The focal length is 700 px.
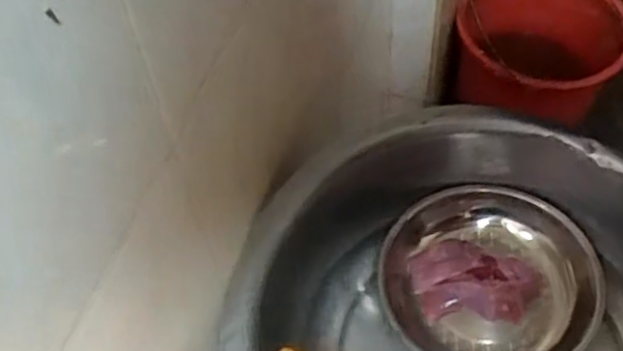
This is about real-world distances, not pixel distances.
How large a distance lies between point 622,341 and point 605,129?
0.958 meters

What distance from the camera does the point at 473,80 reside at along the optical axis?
1385 millimetres

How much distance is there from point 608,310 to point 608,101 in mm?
992

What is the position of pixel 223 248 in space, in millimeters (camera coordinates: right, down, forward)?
(-73, 61, 590)

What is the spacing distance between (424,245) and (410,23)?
20.38 inches

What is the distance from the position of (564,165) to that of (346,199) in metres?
0.217

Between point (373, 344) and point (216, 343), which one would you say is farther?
point (373, 344)

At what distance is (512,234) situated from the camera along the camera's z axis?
2.254 feet

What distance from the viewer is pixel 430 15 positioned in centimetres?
111.5

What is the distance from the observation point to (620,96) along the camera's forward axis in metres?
1.511

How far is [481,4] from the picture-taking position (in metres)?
1.286

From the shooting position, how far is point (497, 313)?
0.647 metres

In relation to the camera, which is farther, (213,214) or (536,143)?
(536,143)

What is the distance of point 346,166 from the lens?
642mm

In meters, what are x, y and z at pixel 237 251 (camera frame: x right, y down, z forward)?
(-0.063, 0.065, 0.602)

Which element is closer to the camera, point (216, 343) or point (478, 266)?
point (216, 343)

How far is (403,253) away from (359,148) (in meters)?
0.130

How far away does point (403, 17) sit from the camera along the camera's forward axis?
1.097 meters

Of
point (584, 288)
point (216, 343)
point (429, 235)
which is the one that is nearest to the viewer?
point (216, 343)

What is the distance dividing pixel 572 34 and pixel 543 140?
0.798 m

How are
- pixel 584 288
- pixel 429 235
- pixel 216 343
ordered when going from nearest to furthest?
1. pixel 216 343
2. pixel 584 288
3. pixel 429 235

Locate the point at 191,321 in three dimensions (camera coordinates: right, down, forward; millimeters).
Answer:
(-91, 111, 542)

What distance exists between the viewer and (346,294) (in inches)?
27.68
